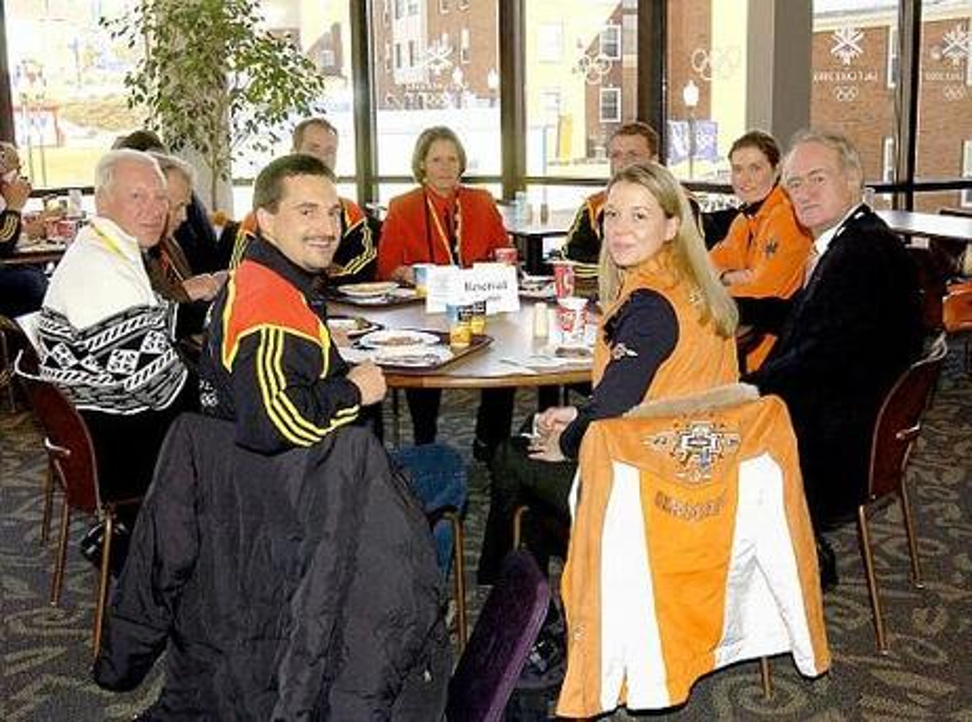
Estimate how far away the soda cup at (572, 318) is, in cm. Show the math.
Opposite edges: (572, 296), (569, 346)
Physical size: about 14.7 cm
Apparent size = sqrt((572 - 569)^2 + (346 - 296)^2) = 50 px
Focal length: about 1240 px
Depth = focal length * physical size / apparent size = 1240 * 14.7 / 50 = 364.6 cm
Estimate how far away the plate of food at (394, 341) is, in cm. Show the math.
Opposite edges: (359, 340), (440, 339)
Physical size: about 23.5 cm
Apparent size = sqrt((440 - 359)^2 + (340 - 339)^2) = 81 px
Depth = focal length * physical size / apparent size = 1240 * 23.5 / 81 = 359.8 cm
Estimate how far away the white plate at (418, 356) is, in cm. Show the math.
Opposite edges: (373, 358), (453, 356)
Physical size: about 21.8 cm
Apparent size = sqrt((453 - 373)^2 + (358 - 356)^2) = 80 px
Depth = focal length * physical size / apparent size = 1240 * 21.8 / 80 = 337.9 cm
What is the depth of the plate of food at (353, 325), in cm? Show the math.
Opposite edges: (326, 321), (381, 325)
Physical size: about 17.1 cm
Apparent size = sqrt((381 - 326)^2 + (325 - 321)^2) = 55 px
Depth = focal length * physical size / apparent size = 1240 * 17.1 / 55 = 385.5 cm
